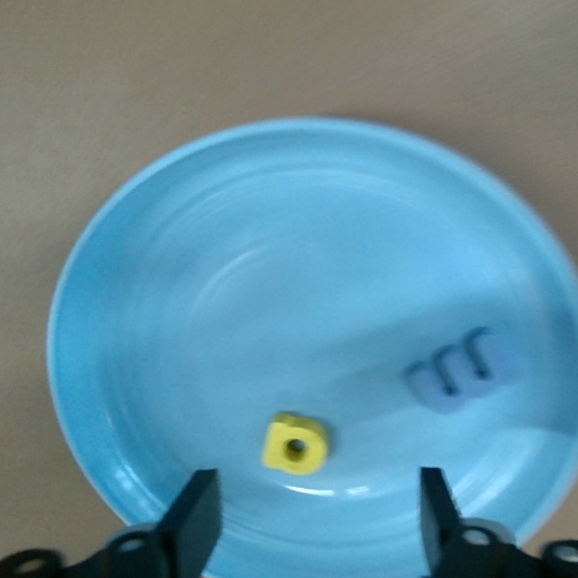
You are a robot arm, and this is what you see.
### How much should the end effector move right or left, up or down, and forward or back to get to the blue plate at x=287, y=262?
left 0.013 m / up 0.077 m / forward 0.021 m

